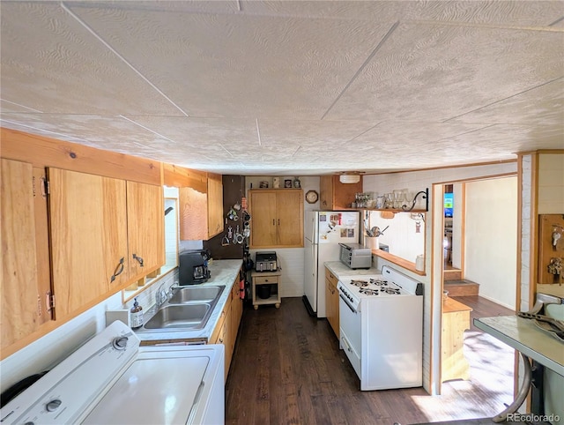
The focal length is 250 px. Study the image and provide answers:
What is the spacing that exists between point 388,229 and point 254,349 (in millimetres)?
3055

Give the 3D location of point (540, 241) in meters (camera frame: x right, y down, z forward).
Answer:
(1.69, 0.19, 1.60)

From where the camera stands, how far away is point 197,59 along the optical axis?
1.61 ft

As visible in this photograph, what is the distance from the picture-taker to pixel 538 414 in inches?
59.7

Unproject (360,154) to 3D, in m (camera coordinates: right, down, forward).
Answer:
(0.56, -0.41, 1.74)

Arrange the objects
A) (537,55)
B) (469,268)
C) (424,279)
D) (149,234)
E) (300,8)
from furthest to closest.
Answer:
1. (469,268)
2. (424,279)
3. (149,234)
4. (537,55)
5. (300,8)

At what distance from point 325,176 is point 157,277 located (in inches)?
115

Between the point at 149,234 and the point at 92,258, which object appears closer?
the point at 92,258

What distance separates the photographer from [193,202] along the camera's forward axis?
302cm

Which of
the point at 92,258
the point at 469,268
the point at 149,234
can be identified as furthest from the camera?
the point at 469,268

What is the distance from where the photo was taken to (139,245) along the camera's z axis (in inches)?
60.2

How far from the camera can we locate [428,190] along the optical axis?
257cm

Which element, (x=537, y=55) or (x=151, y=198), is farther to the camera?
(x=151, y=198)

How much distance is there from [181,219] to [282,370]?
6.91 feet

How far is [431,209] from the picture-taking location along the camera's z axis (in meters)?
2.52

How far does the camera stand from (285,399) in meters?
2.37

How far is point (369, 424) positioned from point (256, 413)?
99cm

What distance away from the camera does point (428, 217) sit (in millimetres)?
2543

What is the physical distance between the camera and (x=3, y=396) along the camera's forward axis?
3.25ft

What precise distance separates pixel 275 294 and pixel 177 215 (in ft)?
8.13

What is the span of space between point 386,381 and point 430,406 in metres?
0.40

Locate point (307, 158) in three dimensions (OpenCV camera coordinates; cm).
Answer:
(20, -42, 191)

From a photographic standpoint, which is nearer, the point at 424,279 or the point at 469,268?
the point at 424,279
